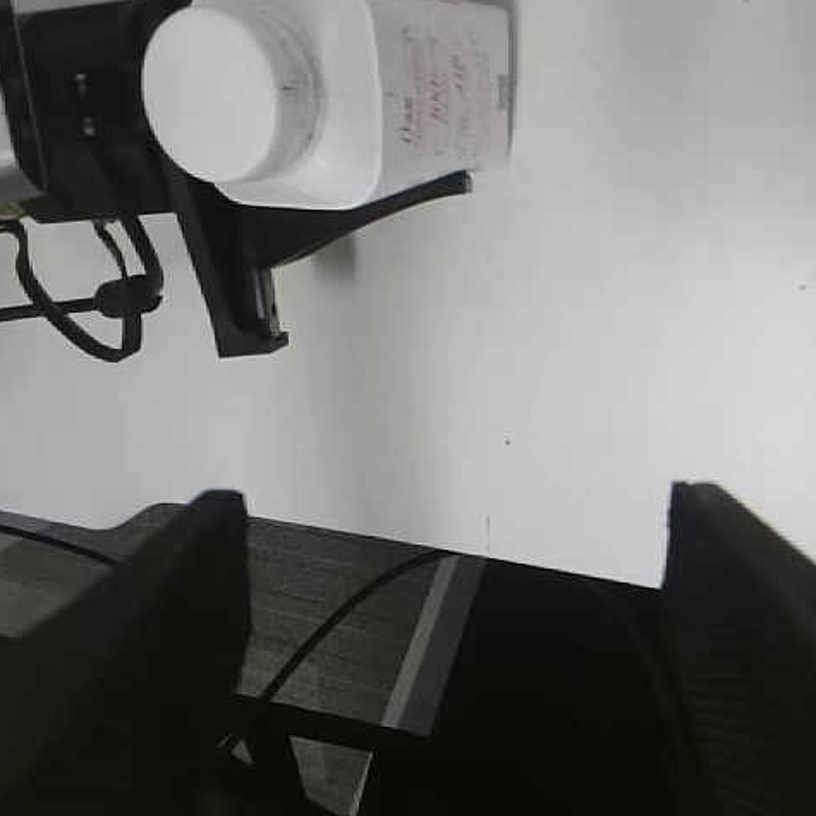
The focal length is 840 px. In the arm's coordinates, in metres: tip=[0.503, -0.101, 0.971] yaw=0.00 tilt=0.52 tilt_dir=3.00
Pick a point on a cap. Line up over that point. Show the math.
Cap: at (241, 95)
Going straight down, the gripper lands at: (729, 274)
Offset right in the picture ~ -0.086 m
Offset up in the picture ~ 0.058 m
Picture right, in the arm's axes = (cos(yaw), sin(yaw)) = (cos(0.00), sin(0.00)) = (1.000, 0.000)
Picture up, in the arm's axes = (-sin(yaw), cos(yaw)) = (0.000, 1.000)
Move = offset right * picture right + offset up * picture up = -0.086 * (1.000, 0.000) + 0.058 * (0.000, 1.000) = (-0.086, 0.058) m
Target = tip + move = (0.503, -0.101) + (-0.086, 0.058) = (0.417, -0.043) m
Distance to move = sqrt((-0.086)**2 + 0.058**2) = 0.104 m
Already lined up (within 0.02 m)? 0.104 >= 0.02, so no
